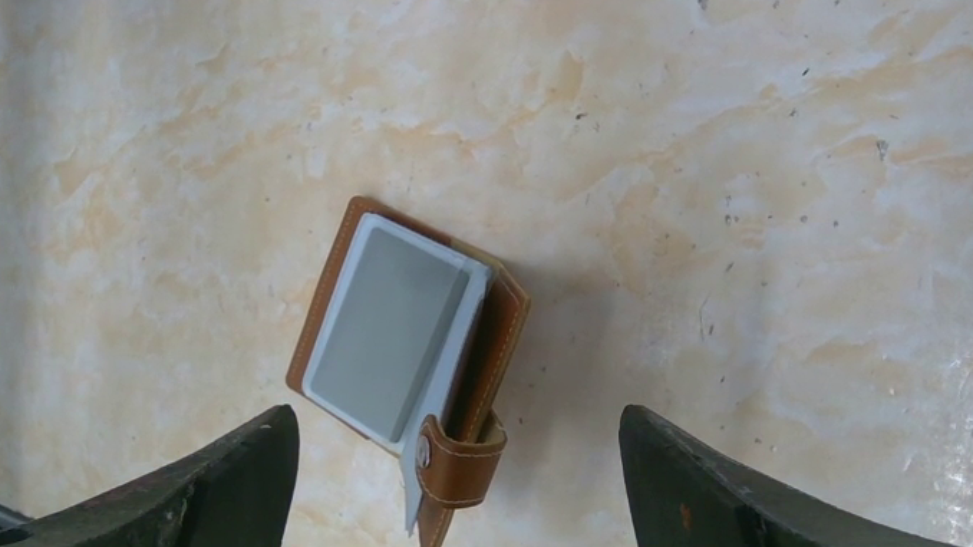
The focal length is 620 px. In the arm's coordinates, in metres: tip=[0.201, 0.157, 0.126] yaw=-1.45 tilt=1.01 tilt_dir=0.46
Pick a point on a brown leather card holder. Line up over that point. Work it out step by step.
Brown leather card holder: pixel (459, 448)
Spot straight below the gripper: (598, 396)
Gap right in the image ≈ -0.022 m
Gap up in the image ≈ -0.014 m
Image right, in the arm's axes = (cos(yaw), sin(yaw)) = (cos(-1.45), sin(-1.45)) = (0.121, -0.993)
Image up, in the arm's axes = (-sin(yaw), cos(yaw)) = (0.993, 0.121)
Move = gap right × image right + gap up × image up = -0.022 × (0.121, -0.993) + (-0.014) × (0.993, 0.121) = (-0.017, 0.020) m
Goal = tip + move = (0.201, 0.157) + (-0.017, 0.020) = (0.184, 0.177) m
Length of the move = √((-0.017)² + 0.020²) = 0.026 m
Already lined up (within 0.02 m)? 0.026 ≥ 0.02, so no
